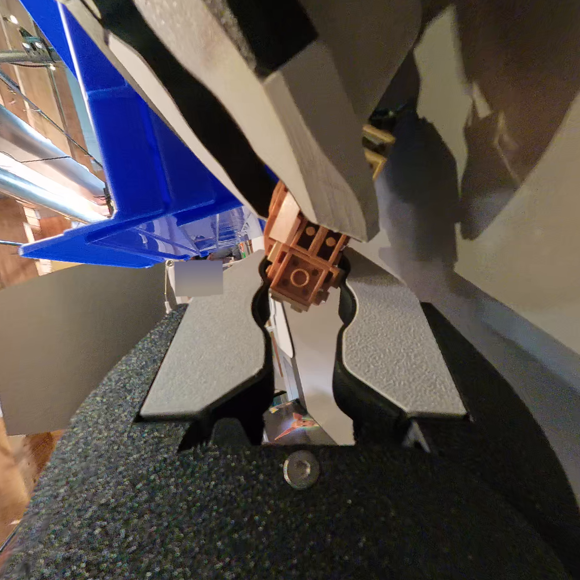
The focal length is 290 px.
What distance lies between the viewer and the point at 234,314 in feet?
0.30

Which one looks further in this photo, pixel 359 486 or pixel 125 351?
pixel 125 351

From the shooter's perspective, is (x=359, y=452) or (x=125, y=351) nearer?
(x=359, y=452)

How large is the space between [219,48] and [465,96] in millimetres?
78

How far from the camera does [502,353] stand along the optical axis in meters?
0.10

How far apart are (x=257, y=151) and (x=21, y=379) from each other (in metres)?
0.76

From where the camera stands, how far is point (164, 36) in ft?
0.21

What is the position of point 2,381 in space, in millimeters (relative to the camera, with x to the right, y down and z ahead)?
(-567, 178, 618)

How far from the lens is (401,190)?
0.12 m

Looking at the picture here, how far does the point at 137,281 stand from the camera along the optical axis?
21.34 inches

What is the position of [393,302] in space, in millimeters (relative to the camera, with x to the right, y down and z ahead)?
(34, 4, 92)

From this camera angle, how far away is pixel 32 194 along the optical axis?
3356 mm

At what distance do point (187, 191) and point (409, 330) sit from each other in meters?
0.14

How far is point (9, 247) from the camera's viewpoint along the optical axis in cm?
377.2

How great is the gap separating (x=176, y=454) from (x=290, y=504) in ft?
0.07

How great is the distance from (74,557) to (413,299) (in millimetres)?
93

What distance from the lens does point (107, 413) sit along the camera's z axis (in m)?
0.07

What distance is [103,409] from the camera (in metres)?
0.07

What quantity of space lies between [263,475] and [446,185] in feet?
0.35

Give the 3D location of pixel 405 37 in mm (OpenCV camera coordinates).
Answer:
(30, -65, 68)
